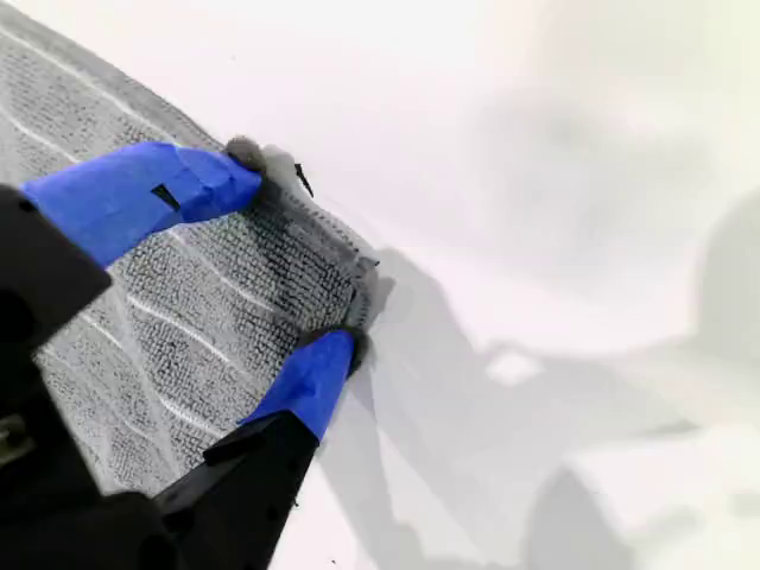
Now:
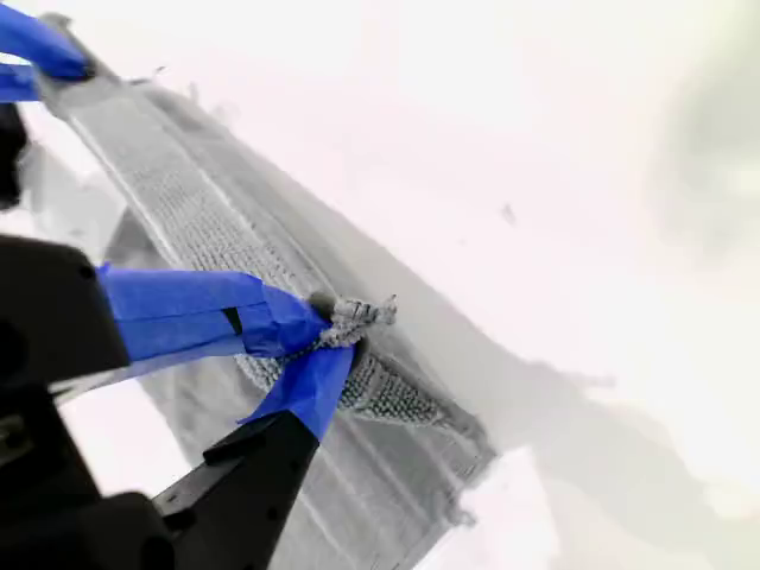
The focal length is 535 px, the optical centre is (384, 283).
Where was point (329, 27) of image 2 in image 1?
out of view
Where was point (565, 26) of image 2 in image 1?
out of view
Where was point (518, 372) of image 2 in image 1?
hidden
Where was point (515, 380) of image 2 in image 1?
hidden
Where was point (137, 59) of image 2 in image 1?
out of view
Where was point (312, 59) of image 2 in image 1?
out of view
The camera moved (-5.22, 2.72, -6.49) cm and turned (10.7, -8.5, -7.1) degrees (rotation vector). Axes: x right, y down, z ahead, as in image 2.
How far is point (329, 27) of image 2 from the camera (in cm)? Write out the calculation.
In image 1: out of view, so can't triangulate
Estimated depth ≈ 24.5 cm
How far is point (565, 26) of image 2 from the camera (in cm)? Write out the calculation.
In image 1: out of view, so can't triangulate
Estimated depth ≈ 18.1 cm
